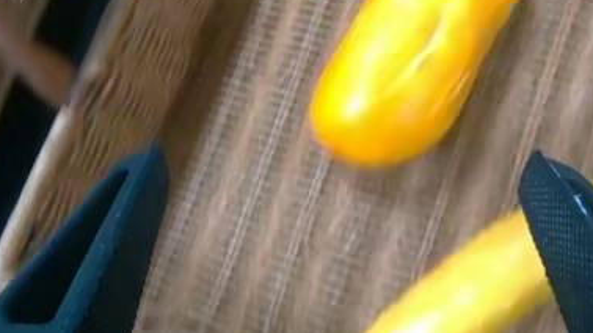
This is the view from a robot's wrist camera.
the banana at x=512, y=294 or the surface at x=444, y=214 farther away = surface at x=444, y=214
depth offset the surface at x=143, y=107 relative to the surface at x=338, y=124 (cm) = 3.8
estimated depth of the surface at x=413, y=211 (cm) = 23.9
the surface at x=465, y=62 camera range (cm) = 20.9
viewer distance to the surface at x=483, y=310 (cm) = 18.4
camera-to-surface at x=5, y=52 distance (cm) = 18.7
